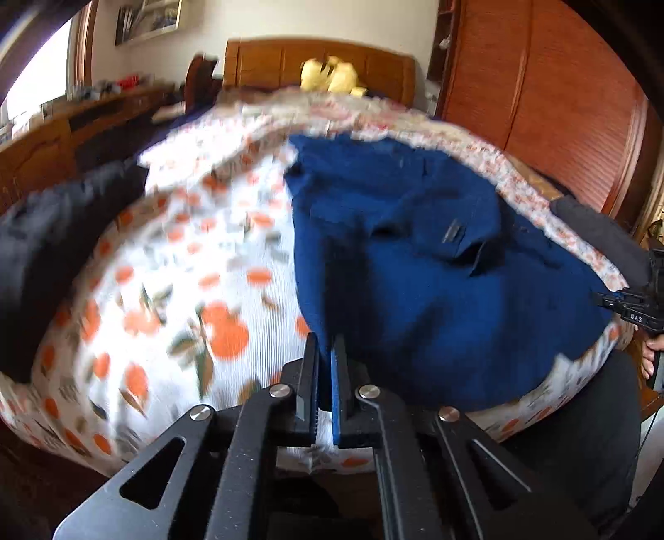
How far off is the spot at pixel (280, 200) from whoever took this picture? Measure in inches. 12.9
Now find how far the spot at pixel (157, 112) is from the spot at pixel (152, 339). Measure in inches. 70.2
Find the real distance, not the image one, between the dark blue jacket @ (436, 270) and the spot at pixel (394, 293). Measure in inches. 2.2
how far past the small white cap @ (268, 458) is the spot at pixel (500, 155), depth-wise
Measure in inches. Small white cap not found.
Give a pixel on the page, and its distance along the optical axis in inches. Not in this picture.
